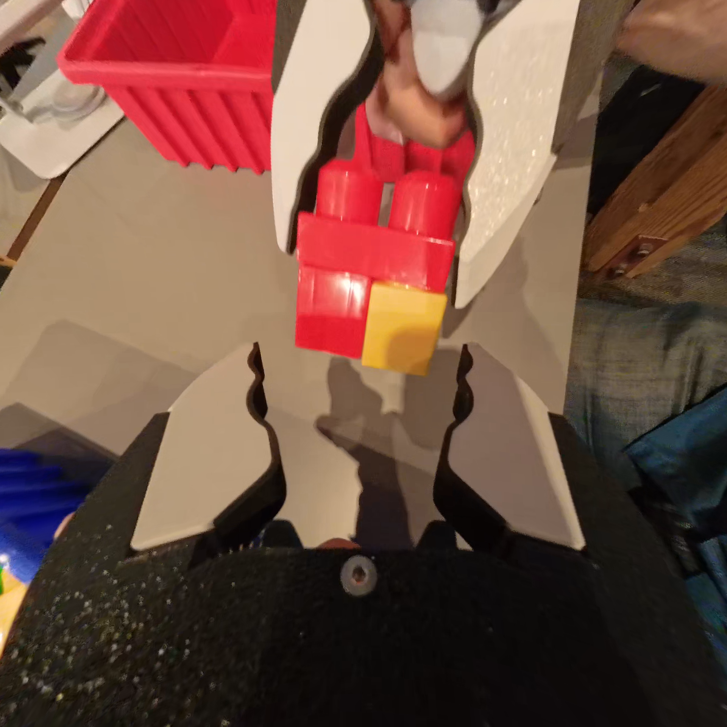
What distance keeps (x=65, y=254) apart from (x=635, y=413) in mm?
688

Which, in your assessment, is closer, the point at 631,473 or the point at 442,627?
the point at 442,627

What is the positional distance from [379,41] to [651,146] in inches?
47.23

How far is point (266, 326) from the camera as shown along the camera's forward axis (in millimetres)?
286

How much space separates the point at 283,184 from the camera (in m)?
0.125

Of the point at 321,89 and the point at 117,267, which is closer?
the point at 321,89

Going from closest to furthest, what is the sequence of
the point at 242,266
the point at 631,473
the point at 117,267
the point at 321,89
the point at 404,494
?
the point at 321,89
the point at 404,494
the point at 242,266
the point at 117,267
the point at 631,473

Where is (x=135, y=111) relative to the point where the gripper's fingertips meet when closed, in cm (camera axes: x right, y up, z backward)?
(-22.0, 23.5, -15.3)

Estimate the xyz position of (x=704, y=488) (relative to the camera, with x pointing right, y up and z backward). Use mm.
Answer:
(344, -126, -308)

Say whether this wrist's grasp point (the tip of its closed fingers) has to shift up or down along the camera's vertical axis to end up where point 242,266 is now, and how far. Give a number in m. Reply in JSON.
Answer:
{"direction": "up", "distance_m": 0.088}

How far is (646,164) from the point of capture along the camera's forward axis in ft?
2.670

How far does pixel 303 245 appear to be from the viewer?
4.88 inches

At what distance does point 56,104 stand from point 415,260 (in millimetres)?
581

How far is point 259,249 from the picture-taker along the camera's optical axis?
30.9 centimetres

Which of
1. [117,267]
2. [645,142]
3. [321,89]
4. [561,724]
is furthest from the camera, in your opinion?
[645,142]

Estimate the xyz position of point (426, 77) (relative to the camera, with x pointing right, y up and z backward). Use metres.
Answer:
(0.027, 0.120, -0.128)

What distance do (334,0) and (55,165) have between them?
0.479m

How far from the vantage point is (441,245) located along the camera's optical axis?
0.113 meters

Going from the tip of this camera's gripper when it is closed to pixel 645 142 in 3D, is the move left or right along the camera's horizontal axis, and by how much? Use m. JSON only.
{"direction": "right", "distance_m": 0.794}

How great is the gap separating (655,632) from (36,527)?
0.296m

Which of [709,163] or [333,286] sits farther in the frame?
[709,163]

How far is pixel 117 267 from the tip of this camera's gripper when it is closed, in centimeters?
33.5

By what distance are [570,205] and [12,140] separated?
0.678 meters

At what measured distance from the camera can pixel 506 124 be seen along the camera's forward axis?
0.322ft

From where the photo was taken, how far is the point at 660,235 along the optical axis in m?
0.853

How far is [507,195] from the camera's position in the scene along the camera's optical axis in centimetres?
10.3

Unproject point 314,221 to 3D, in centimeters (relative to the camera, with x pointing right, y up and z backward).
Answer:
(-1.9, 5.6, -12.0)
